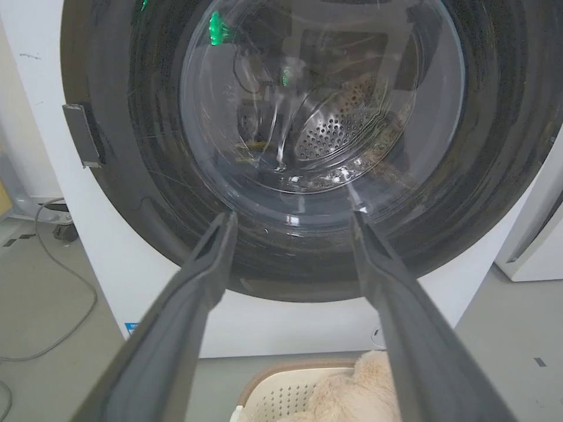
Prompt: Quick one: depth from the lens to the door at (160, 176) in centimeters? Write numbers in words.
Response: thirty-three centimetres

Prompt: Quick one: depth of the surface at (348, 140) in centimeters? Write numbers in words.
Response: thirty-eight centimetres

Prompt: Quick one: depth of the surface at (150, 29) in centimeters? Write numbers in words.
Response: twenty-six centimetres

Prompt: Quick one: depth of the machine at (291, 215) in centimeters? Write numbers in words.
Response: forty centimetres

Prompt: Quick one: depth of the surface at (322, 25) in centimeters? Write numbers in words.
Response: twenty-nine centimetres

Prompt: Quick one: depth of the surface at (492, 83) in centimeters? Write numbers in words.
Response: twenty-seven centimetres

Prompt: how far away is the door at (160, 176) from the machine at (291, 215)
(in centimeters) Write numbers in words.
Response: seventeen centimetres

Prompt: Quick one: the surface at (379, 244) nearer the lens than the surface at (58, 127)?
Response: yep

